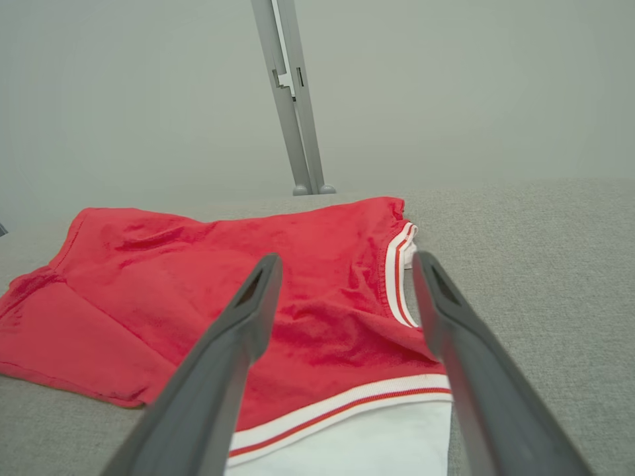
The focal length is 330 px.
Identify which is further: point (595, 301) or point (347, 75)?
point (347, 75)

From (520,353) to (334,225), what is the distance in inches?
8.11

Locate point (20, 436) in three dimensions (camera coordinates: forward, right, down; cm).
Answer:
(23.8, -21.7, 14.5)

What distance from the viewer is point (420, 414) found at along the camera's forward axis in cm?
19.3

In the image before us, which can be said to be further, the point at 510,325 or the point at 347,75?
the point at 347,75

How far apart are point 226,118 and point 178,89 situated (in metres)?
0.118

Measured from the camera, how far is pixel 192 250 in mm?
381

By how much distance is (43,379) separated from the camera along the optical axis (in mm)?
265

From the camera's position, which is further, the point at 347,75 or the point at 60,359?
the point at 347,75

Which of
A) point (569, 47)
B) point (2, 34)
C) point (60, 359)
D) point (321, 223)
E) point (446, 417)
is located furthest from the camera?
point (2, 34)

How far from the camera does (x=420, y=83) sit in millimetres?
631

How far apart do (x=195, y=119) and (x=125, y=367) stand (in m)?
0.653

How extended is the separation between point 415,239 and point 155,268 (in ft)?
0.890

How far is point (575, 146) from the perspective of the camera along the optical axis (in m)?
0.646

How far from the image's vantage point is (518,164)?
688 mm

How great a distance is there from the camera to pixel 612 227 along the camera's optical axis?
309mm

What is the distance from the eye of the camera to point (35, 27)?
0.699 metres

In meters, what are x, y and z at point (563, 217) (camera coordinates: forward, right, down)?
(0.335, 0.267, -0.022)

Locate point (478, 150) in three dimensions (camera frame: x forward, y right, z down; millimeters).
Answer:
(686, 350, -190)

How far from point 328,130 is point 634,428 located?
670mm

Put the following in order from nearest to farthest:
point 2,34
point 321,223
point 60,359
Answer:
point 60,359, point 321,223, point 2,34

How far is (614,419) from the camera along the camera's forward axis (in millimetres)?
171

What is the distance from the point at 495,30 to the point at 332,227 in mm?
517
